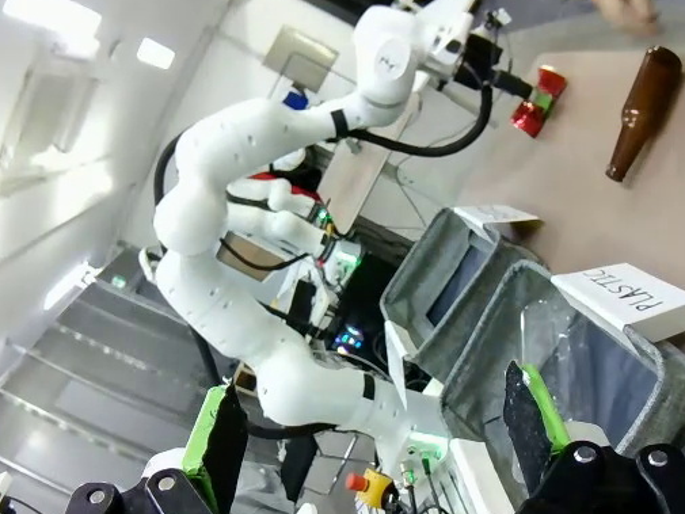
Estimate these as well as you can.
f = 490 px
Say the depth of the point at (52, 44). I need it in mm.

It's roughly 2548 millimeters from the lens.

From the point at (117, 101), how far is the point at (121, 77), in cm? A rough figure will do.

Roughly 22 centimeters.

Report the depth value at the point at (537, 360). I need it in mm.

577 millimeters.

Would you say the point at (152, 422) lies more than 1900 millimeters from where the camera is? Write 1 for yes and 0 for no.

1

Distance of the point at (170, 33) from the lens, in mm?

It's roughly 4241 millimeters from the lens.

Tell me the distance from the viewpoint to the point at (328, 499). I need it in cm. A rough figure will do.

I'd say 293 centimeters.

